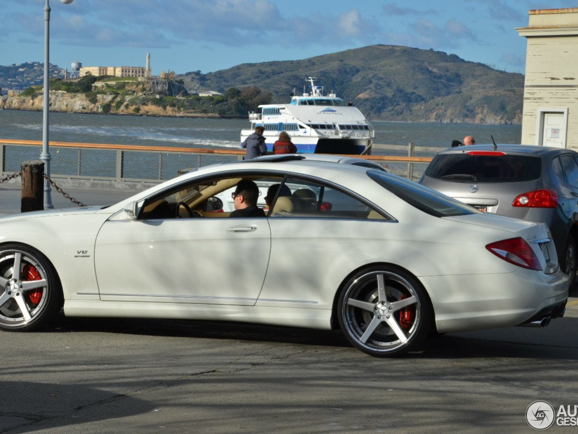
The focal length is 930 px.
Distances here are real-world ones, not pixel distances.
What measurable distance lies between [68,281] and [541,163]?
18.0 ft

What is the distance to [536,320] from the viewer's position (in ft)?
22.0

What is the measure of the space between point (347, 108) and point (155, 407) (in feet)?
215

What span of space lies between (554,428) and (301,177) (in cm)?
286

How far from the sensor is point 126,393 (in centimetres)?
566

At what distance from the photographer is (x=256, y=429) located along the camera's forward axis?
16.2 ft

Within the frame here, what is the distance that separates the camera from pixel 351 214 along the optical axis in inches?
275

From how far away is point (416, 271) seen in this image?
21.8ft

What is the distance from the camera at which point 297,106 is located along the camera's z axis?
6989 centimetres

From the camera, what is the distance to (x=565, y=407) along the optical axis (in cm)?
555

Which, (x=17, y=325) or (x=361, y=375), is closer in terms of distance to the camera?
(x=361, y=375)

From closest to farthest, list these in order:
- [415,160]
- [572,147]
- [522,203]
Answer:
[522,203]
[415,160]
[572,147]

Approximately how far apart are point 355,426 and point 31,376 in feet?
7.43

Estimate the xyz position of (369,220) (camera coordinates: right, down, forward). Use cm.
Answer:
(59, 2, 689)

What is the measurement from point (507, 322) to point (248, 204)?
7.21ft

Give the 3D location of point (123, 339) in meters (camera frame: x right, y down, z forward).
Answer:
(-1.33, 0.98, 7.49)

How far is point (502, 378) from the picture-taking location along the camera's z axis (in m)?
6.32

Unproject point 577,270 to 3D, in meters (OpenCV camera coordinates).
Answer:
(4.22, 0.79, 13.77)

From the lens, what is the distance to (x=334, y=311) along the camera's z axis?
22.6 ft

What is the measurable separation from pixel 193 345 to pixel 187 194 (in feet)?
4.17

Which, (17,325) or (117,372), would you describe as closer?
(117,372)

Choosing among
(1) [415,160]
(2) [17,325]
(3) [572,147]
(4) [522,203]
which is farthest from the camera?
(3) [572,147]

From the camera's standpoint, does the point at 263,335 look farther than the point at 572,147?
No
